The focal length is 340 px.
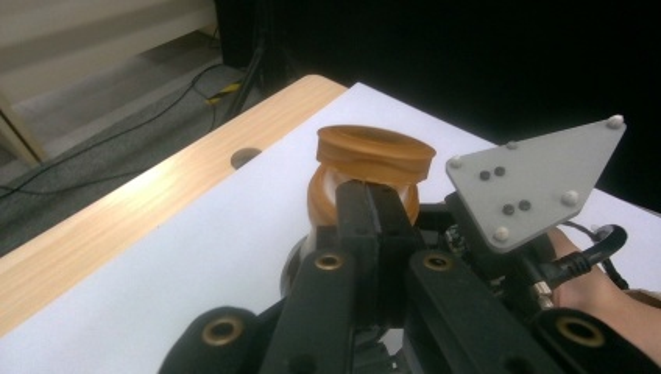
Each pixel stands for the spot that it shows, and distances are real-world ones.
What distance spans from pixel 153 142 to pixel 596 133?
1571mm

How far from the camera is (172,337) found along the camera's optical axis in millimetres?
299

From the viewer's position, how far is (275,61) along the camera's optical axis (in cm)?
145.8

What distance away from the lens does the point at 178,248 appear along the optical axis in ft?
1.171

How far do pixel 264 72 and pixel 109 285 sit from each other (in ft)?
4.328

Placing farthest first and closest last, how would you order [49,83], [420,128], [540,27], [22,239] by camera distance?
[49,83] > [22,239] > [540,27] > [420,128]

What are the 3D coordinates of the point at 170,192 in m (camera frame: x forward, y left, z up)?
(0.431, 0.205, -0.006)

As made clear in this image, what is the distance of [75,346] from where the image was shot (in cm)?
28.7

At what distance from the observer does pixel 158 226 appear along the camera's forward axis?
1.299 ft

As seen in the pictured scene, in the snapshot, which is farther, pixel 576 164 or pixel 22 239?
pixel 22 239

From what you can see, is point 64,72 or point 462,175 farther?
point 64,72

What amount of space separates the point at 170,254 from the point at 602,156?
1.182 feet

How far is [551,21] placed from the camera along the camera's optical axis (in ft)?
2.268

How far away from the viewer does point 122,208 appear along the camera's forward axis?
409 mm

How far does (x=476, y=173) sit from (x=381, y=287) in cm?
9.4

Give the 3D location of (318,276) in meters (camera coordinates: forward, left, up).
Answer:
(0.066, 0.002, -0.017)

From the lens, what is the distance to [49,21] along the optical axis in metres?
1.120
